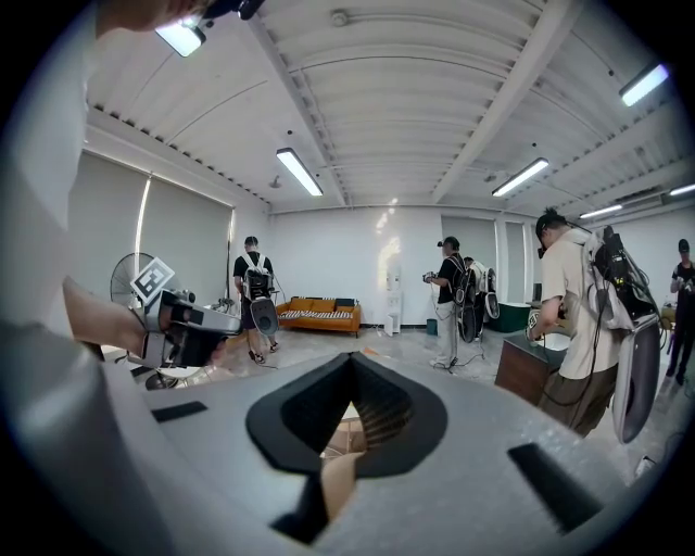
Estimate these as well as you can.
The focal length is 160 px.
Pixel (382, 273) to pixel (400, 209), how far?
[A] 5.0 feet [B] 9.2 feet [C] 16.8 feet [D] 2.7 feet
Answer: A
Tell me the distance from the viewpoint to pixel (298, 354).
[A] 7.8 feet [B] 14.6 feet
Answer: A
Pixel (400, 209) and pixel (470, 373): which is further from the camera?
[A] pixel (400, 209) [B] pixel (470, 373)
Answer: A
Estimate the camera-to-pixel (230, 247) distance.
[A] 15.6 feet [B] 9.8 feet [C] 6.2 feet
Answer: B
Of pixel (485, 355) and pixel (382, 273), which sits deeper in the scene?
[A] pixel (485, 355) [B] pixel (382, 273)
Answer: B
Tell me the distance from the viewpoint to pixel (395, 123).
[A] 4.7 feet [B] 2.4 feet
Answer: A
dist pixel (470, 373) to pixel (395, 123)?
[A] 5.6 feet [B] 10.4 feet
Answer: B
